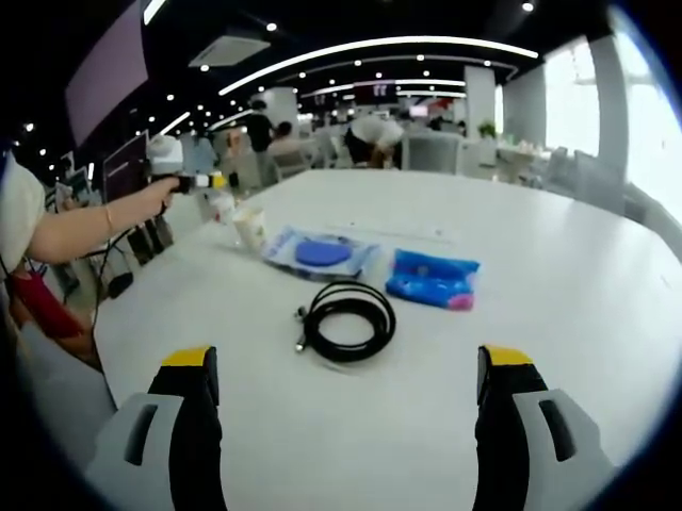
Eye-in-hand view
which is deeper the point at (437, 340) or the point at (195, 278) The point at (195, 278).
which of the point at (385, 291) and the point at (304, 168) does the camera see from farther away The point at (304, 168).
Which is nearest the camera out of the point at (514, 248) and the point at (403, 76)? The point at (514, 248).
Could you estimate how far the point at (220, 383) is from the camera in millimetres? A rough figure will do. 201 mm.
How far do you reckon the point at (195, 278) is from the point at (385, 291) in millimetres? A rough figure will do. 371 mm.
Find the real distance, not the image one, between the point at (514, 248) and the point at (220, 383). Use millimetres. A rough figure will do. 543 mm.
Please estimate how far the point at (437, 340) lies from the point at (403, 76). Use millimetres. A rough figure will do. 6120 mm.
